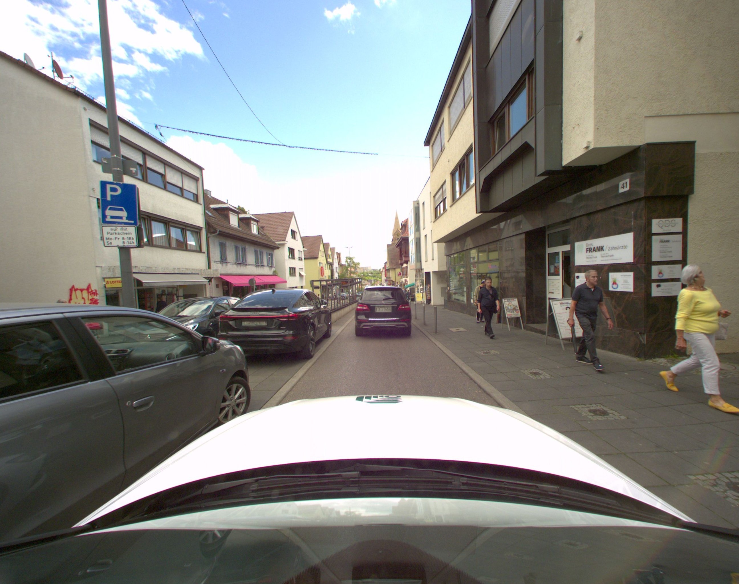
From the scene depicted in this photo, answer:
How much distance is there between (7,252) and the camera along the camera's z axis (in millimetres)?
12347

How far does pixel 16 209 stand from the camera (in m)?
12.2

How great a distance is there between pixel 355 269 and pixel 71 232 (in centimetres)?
3298

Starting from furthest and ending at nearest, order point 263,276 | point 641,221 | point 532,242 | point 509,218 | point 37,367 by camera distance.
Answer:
1. point 263,276
2. point 509,218
3. point 532,242
4. point 641,221
5. point 37,367

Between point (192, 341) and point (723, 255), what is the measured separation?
27.0 ft

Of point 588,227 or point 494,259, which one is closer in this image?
point 588,227

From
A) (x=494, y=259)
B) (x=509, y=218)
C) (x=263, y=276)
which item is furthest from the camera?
(x=263, y=276)

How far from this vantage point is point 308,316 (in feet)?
20.4

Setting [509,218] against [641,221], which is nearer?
[641,221]

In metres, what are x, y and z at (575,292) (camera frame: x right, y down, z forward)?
(3.58, 0.03, 4.92)

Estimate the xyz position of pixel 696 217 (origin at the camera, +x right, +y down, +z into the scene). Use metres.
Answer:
(5.61, -1.25, 4.82)

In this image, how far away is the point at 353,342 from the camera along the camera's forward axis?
8.29 meters

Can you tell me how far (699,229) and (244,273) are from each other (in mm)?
27391

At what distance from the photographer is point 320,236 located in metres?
60.7

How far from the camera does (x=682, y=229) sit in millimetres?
4794

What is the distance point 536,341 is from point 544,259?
3027 millimetres

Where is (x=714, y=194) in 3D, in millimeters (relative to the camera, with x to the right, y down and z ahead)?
(5922, -1656, 4823)

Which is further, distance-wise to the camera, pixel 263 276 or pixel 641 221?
pixel 263 276

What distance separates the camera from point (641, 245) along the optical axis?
15.9 feet

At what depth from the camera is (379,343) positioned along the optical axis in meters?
7.97

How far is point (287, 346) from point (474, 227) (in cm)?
1037

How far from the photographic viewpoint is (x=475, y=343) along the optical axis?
736 cm

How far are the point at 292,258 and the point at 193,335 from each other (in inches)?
1506
